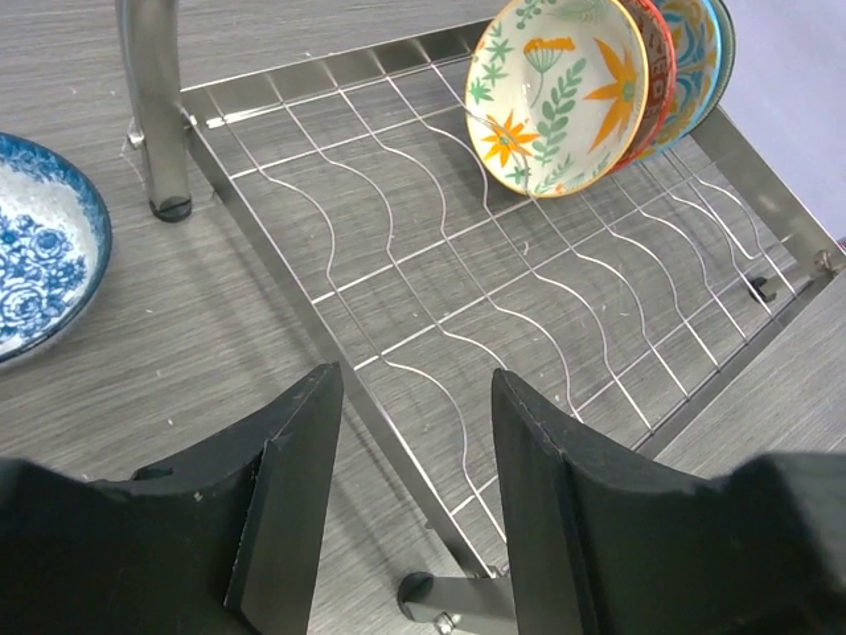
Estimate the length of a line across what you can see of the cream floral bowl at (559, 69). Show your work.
Physical size ≈ 11.4 cm
Edge pixels: (465, 98), (645, 98)
Size in pixels = 645 - 465 = 180 px
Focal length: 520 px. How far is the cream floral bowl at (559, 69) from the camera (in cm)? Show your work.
Distance from the camera = focal length · physical size / size in pixels = 520 · 11.4 / 180 = 32.9 cm
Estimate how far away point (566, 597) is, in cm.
7.5
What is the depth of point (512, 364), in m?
0.34
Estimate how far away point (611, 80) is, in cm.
30.0
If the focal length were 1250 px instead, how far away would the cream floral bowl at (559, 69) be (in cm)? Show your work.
Distance from the camera = focal length · physical size / size in pixels = 1250 · 11.4 / 180 = 79.2 cm
